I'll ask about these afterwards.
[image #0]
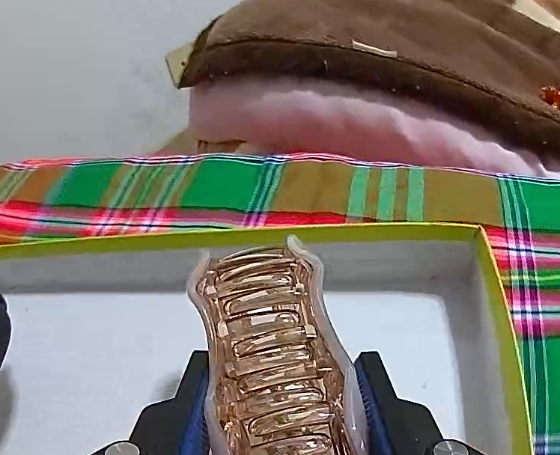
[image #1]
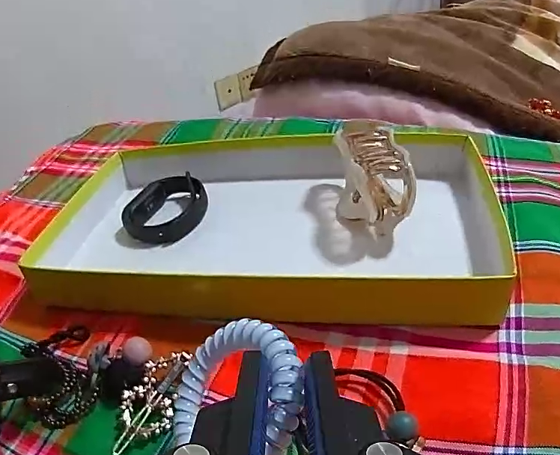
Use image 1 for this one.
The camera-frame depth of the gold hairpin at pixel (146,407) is 18.8 cm.
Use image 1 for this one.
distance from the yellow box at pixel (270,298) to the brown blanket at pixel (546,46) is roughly 68.8 cm
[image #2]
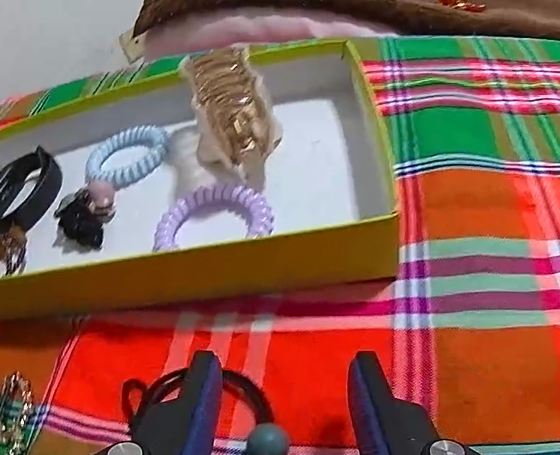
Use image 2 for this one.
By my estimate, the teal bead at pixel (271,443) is 12.5 cm from the camera.
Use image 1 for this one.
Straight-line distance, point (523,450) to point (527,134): 37.7 cm.
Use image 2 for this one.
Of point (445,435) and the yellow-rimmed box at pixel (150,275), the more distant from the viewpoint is the yellow-rimmed box at pixel (150,275).
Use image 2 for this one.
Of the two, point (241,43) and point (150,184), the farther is point (241,43).
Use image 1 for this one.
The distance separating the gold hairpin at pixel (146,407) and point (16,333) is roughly 12.6 cm.
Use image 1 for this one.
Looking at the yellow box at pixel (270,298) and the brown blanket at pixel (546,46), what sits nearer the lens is the yellow box.
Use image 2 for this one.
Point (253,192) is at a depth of 20.8 cm.
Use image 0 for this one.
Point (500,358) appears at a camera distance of 14.4 cm.
